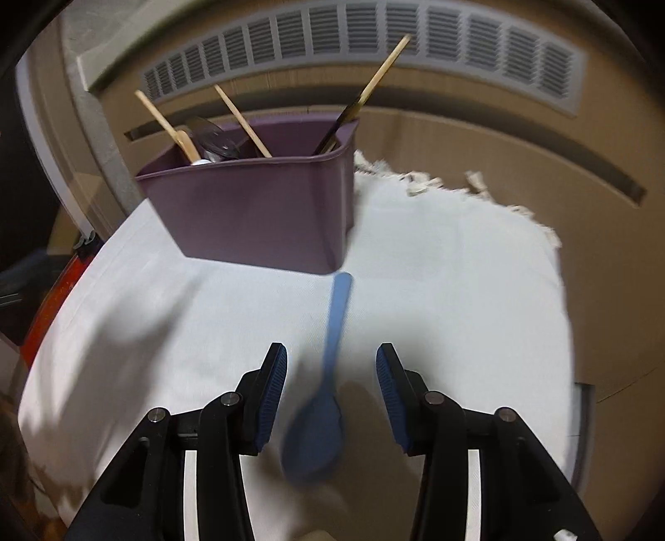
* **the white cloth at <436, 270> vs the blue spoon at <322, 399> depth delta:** 5.3 cm.
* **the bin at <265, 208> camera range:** 16.2 cm.
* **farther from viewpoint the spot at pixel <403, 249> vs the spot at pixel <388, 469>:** The spot at pixel <403, 249>.
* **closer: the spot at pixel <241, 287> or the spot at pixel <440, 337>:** The spot at pixel <440, 337>.
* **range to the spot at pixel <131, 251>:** 25.9 cm.
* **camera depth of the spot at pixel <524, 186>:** 20.8 cm.
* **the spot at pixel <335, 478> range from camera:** 11.8 cm.
